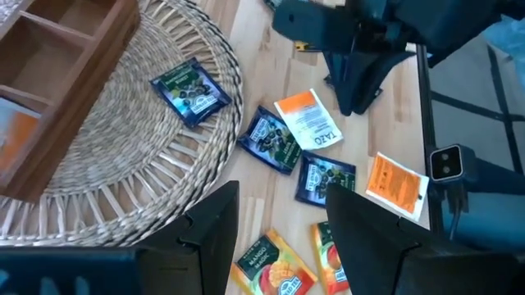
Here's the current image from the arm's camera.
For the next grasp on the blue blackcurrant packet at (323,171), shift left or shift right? Right.
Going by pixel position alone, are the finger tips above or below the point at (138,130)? Below.
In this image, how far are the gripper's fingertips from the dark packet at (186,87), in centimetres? About 24.8 centimetres.
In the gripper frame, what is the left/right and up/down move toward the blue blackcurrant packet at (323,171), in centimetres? 6.3 centimetres right; 8.3 centimetres down.
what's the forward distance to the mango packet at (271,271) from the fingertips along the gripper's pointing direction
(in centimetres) About 11.8 centimetres.
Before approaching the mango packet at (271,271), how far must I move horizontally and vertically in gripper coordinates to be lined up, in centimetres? 0.4 centimetres left; 15.8 centimetres down.
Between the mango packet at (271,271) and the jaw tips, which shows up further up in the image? The jaw tips.
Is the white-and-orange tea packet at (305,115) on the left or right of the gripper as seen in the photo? Right.
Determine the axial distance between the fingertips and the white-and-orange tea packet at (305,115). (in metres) About 0.253 metres.
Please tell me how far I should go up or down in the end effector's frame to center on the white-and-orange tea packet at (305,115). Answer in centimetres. 2.3 centimetres down.
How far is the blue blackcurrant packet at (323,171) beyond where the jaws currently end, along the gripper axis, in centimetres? About 20.5 centimetres.
